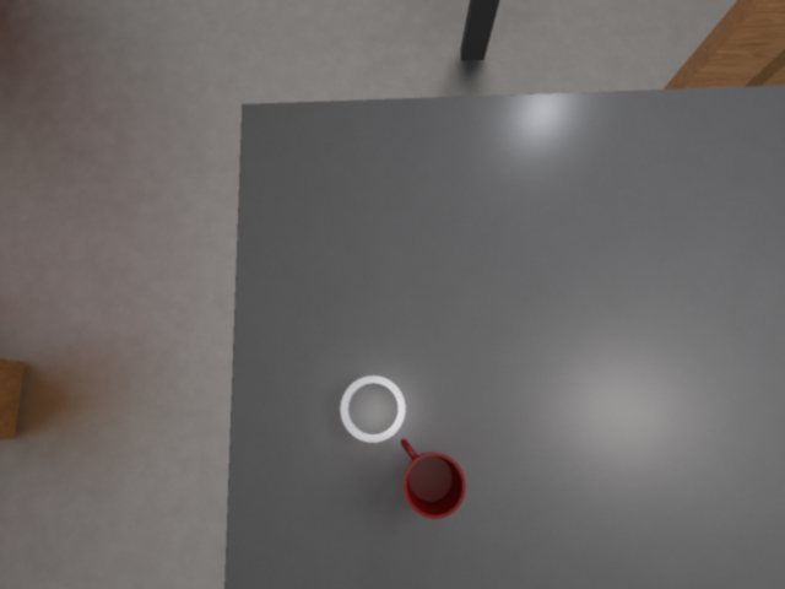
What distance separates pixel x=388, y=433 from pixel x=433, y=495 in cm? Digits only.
11.3
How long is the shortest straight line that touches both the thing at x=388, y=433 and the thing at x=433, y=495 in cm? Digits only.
1.6
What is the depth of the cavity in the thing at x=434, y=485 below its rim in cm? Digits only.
7.7
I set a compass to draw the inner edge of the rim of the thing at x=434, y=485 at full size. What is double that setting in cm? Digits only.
7.6
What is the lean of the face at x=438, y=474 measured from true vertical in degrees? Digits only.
90
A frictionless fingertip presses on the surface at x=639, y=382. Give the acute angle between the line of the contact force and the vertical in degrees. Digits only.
0
